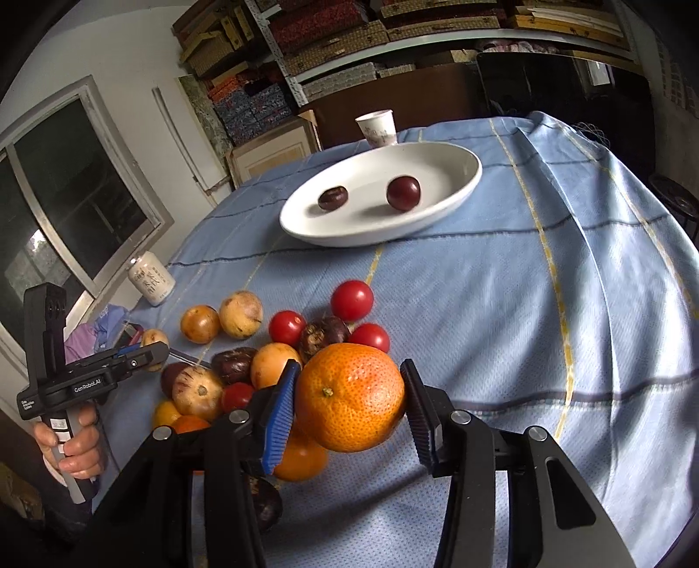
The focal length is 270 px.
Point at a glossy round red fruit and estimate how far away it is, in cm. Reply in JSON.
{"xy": [353, 298], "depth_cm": 19.3}
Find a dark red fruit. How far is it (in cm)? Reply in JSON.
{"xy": [404, 190], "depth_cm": 25.7}
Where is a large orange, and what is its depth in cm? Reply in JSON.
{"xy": [350, 389], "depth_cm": 9.2}
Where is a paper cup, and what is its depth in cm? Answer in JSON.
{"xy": [377, 127], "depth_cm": 42.9}
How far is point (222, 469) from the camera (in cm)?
5.3
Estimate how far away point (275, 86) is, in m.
1.145
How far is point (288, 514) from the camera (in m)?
0.118
